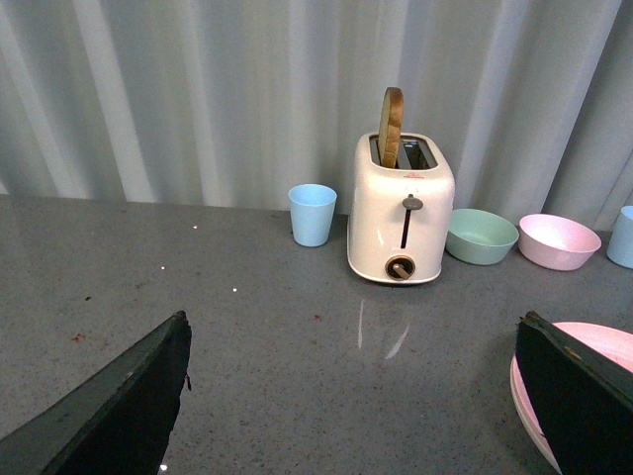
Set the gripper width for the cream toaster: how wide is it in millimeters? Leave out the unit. 131
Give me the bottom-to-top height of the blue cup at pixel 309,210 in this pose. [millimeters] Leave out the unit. 82
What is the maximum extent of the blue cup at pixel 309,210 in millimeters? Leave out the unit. 106
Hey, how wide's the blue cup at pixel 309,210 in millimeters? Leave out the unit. 65
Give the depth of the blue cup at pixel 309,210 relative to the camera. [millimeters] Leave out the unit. 613
